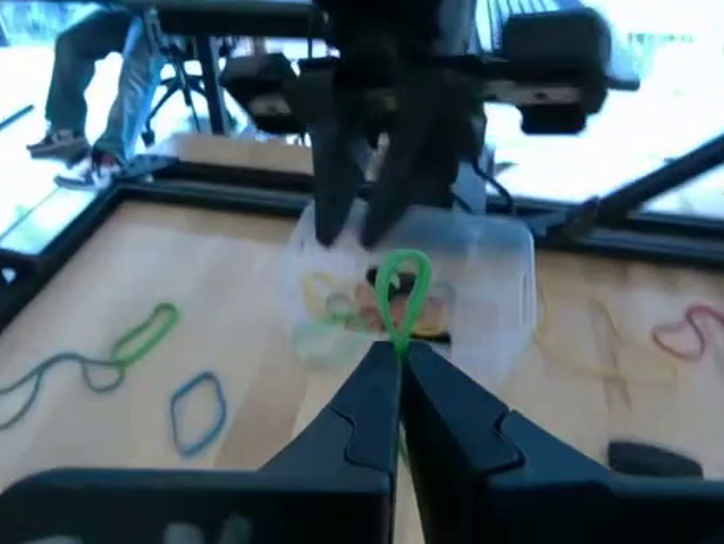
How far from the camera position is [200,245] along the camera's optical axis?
0.546 meters

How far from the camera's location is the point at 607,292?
0.501 meters

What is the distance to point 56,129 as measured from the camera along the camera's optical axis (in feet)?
7.976

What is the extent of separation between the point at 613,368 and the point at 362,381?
1.343 feet

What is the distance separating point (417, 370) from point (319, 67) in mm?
201

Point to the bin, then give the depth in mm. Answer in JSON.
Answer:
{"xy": [498, 287], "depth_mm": 500}

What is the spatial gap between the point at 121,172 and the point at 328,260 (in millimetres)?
302

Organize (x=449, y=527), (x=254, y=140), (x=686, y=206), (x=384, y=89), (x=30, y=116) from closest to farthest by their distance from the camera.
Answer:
(x=449, y=527) → (x=384, y=89) → (x=686, y=206) → (x=254, y=140) → (x=30, y=116)

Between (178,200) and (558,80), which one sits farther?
(178,200)

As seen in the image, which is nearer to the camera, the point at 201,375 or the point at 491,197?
the point at 201,375

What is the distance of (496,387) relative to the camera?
41.4 cm

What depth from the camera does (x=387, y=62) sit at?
0.244m

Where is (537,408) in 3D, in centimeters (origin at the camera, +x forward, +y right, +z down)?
(40.2, 13.5, 10.5)

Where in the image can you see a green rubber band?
[401, 291]

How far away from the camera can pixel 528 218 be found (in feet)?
1.828

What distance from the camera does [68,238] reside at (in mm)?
525

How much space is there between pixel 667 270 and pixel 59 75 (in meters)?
2.682

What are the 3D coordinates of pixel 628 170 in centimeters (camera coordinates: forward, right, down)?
(54.5, 27.5, -10.5)

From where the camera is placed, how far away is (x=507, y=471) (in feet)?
0.189
